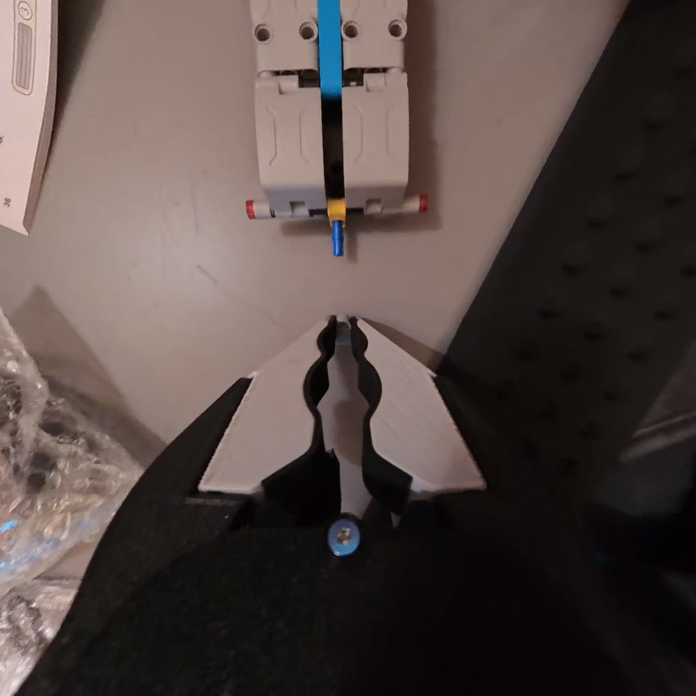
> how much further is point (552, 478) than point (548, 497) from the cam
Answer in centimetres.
About 8.2 cm.
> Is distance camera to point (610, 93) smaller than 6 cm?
No.
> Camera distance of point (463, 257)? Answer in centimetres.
About 15.0 cm.
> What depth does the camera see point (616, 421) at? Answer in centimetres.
About 14.0 cm.
